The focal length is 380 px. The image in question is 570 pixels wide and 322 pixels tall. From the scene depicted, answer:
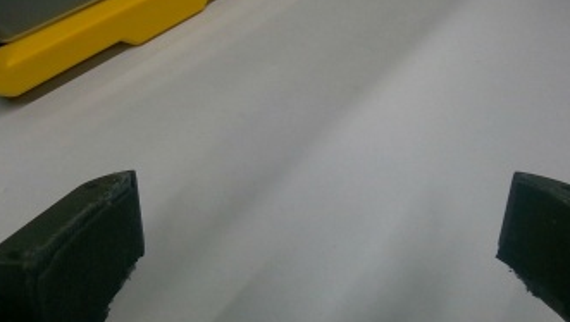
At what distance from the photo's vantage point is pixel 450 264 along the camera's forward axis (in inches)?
5.42

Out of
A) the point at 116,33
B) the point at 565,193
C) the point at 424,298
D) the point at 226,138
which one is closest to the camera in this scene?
the point at 565,193

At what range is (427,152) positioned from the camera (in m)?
0.169

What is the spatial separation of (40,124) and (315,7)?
6.71 inches

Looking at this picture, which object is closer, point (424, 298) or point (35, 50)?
point (424, 298)

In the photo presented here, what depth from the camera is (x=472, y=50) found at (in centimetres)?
21.3

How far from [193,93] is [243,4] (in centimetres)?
8.6

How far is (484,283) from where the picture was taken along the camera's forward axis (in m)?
0.133

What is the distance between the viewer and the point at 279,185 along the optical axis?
0.159m

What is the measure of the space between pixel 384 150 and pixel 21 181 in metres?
0.159

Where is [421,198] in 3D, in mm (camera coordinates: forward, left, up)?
(154, -56, -16)

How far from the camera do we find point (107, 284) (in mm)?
74

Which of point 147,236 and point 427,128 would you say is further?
point 427,128

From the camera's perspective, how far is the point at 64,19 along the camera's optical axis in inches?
7.35

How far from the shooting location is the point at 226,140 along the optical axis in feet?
0.569

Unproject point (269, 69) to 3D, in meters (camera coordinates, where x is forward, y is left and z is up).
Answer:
(0.203, 0.008, 0.050)

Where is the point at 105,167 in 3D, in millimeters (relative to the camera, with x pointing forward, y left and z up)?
(164, 79, -3)

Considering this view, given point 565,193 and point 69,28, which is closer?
point 565,193

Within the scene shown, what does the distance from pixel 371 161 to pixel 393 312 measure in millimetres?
65

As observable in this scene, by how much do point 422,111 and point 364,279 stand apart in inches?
3.65

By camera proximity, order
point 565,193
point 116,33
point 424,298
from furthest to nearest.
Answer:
1. point 116,33
2. point 424,298
3. point 565,193

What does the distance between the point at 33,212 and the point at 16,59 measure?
0.073 metres

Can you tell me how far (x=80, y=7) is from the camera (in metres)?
0.191
